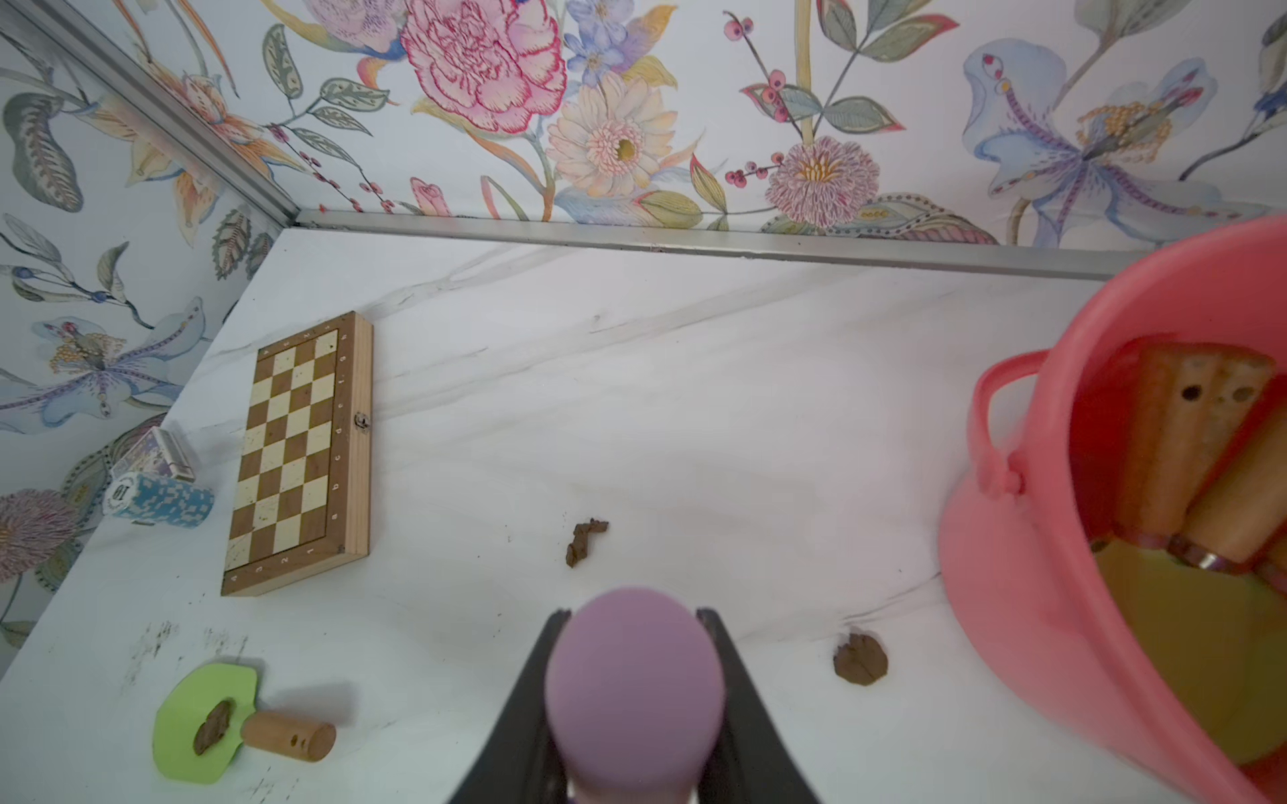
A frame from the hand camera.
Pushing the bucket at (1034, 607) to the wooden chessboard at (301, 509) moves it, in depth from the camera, farther
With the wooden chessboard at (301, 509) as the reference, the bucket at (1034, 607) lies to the right in the picture.
